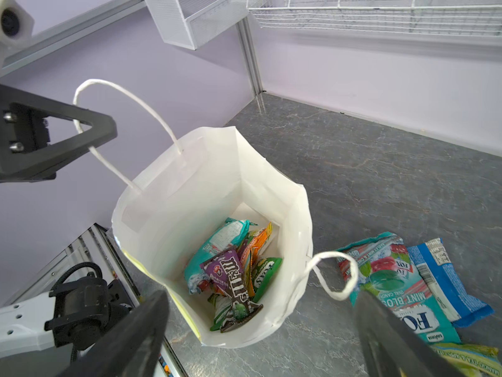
Q1. Pulling the blue packet at pixel <463, 308> to centre it in the picture: is the leading edge its right or left side?
A1. left

Q2. With x increasing toward the image's left edge, which of the green packet at pixel <267, 266> or the teal packet at pixel <388, 272> has the smaller x?
A2. the teal packet

Q3. If a gripper meant to grasp the leftmost of the blue packet at pixel <463, 308> or the green packet at pixel <267, 266> in the image slipped onto the other one, which did it end up grasping?
A3. the blue packet

Q4. Reading the picture like a line of English text, which of the dark packet at pixel <221, 267> or the teal packet at pixel <388, 272> would you reach first?
A4. the dark packet

